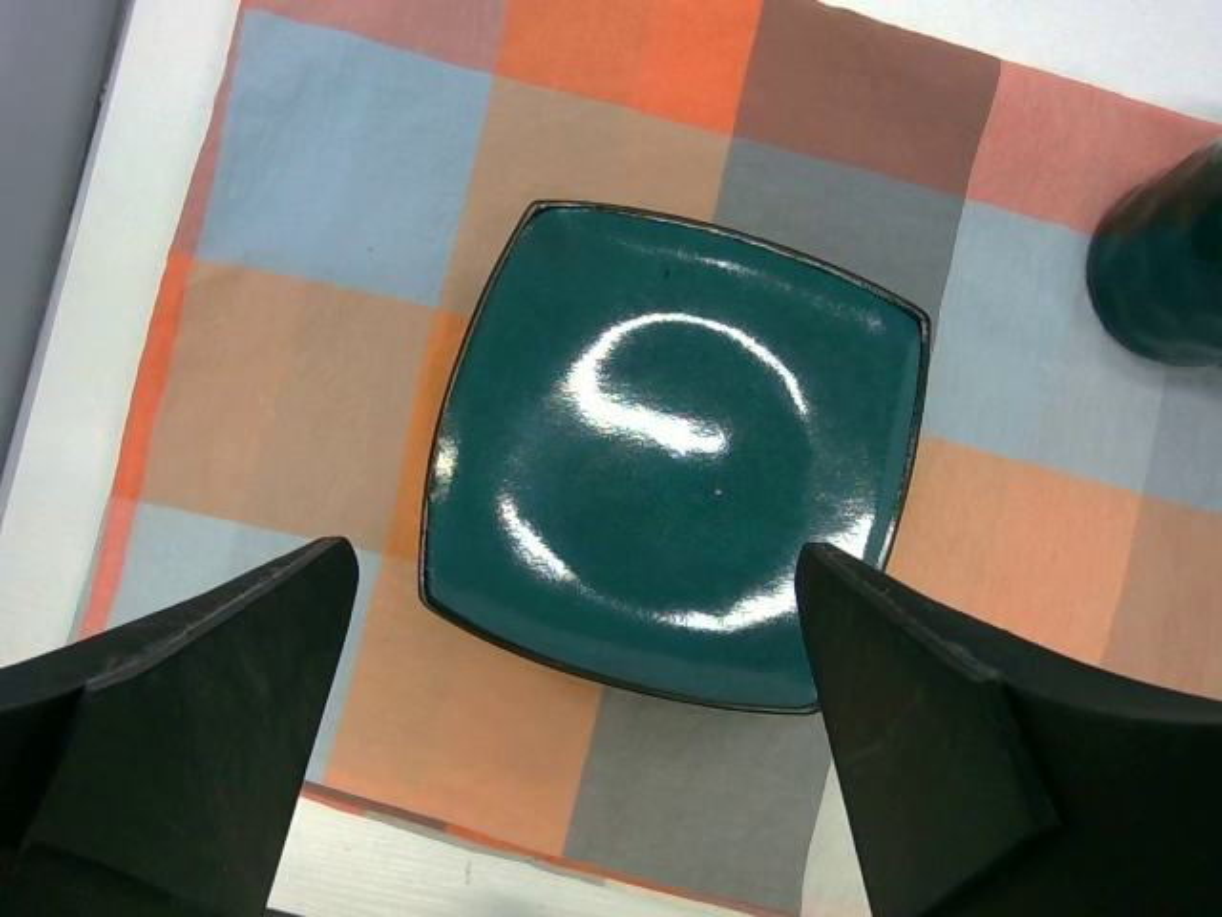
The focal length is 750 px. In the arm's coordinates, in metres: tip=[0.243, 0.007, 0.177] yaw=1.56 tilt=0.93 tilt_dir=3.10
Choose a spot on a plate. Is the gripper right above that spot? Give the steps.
Plate: pixel (669, 459)
Going straight down, the gripper lands at: (575, 531)
Error right in the picture ≈ 0.037 m
Error up in the picture ≈ 0.028 m
Picture right, in the arm's axes = (cos(yaw), sin(yaw)) = (cos(1.56), sin(1.56)) = (0.011, 1.000)
Picture up, in the arm's axes = (-sin(yaw), cos(yaw)) = (-1.000, 0.011)
Move = error right × picture right + error up × picture up = 0.037 × (0.011, 1.000) + 0.028 × (-1.000, 0.011) = (-0.028, 0.037) m
Goal = tip + move = (0.243, 0.007) + (-0.028, 0.037) = (0.215, 0.044) m
Length of the move = √((-0.028)² + 0.037²) = 0.046 m
Lined up (within 0.02 m)? 0.046 ≥ 0.02, so no
